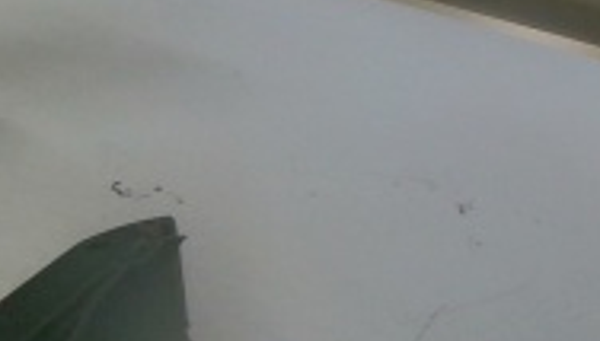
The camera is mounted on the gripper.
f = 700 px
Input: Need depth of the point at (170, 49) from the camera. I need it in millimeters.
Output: Looks like 422 mm.
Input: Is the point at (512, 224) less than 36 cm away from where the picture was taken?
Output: yes
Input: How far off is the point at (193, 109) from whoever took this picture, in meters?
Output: Close to 0.347 m.
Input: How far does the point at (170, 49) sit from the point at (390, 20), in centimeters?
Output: Just about 15.4 cm.
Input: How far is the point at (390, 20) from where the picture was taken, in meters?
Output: Maybe 0.487 m.
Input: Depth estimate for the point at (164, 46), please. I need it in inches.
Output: The camera is 16.9 in from the point at (164, 46).
